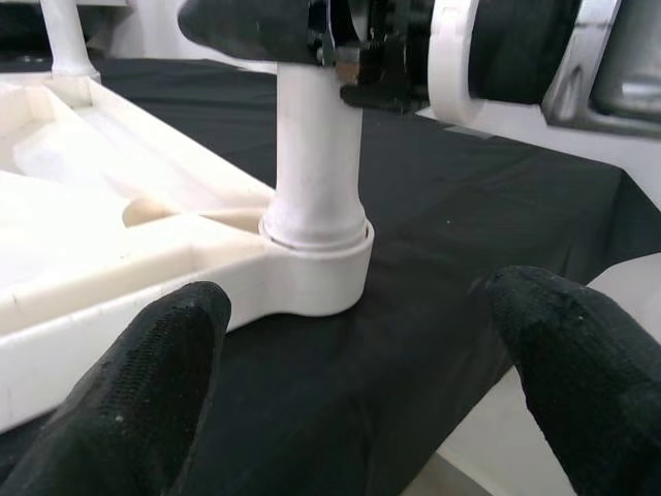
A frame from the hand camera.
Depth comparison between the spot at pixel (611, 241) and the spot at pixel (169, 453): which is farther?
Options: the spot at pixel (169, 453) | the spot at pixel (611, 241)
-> the spot at pixel (611, 241)
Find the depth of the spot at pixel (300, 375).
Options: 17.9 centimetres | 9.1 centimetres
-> 17.9 centimetres
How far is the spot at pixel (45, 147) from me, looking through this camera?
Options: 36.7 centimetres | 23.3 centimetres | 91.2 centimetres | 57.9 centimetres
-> 36.7 centimetres
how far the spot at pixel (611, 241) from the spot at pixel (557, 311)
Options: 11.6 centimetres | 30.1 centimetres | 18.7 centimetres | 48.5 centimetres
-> 48.5 centimetres
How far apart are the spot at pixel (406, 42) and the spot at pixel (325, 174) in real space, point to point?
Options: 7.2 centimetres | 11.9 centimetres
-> 7.2 centimetres
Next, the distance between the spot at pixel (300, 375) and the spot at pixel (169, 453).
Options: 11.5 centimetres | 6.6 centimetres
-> 11.5 centimetres
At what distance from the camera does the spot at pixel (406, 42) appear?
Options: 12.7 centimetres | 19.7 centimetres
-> 12.7 centimetres
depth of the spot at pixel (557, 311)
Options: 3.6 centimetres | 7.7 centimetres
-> 7.7 centimetres
